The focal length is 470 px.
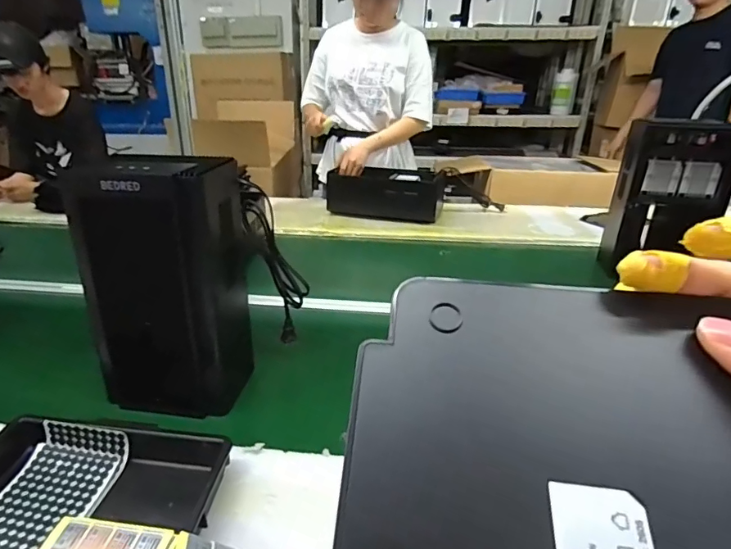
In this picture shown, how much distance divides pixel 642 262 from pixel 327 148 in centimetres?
168.2

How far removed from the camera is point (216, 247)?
2.041 ft

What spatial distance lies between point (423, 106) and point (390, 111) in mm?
119

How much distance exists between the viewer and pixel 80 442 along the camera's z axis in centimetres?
56.2

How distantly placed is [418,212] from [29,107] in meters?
1.504

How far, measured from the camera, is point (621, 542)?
0.129 meters

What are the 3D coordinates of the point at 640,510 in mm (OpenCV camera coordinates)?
(75, 64, 134)

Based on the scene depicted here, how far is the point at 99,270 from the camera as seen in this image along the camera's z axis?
0.601m

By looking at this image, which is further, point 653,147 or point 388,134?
point 388,134

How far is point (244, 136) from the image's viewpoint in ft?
5.056

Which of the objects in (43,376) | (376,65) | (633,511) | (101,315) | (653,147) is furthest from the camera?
(376,65)

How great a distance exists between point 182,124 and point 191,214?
86.9cm

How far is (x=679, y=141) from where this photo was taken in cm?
105.3

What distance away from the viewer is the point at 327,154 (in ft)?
5.832

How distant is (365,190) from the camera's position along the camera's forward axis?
1.523 m

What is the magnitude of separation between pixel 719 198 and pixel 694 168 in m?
0.086

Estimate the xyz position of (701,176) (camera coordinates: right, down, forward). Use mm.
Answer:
(720, -211, 1058)

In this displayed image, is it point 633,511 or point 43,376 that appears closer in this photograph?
point 633,511

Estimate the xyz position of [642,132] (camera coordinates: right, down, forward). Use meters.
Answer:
(0.589, -0.305, 1.046)

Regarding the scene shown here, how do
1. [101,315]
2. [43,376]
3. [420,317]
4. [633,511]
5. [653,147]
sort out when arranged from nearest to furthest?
[633,511], [420,317], [101,315], [43,376], [653,147]

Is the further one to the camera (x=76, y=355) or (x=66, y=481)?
(x=76, y=355)

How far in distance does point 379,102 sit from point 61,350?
1.204m

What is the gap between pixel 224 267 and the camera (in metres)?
0.662
